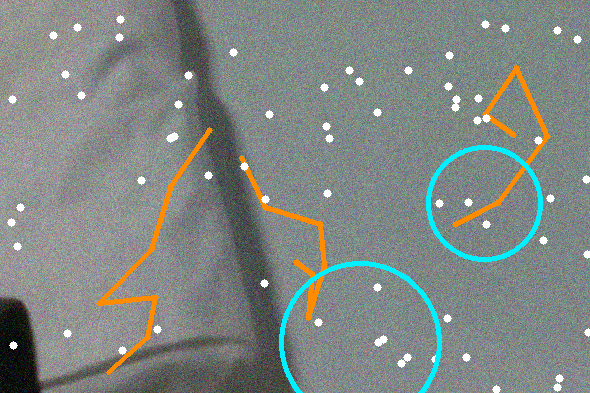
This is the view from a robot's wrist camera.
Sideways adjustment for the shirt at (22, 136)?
152 millimeters left

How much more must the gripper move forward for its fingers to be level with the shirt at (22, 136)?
282 millimeters

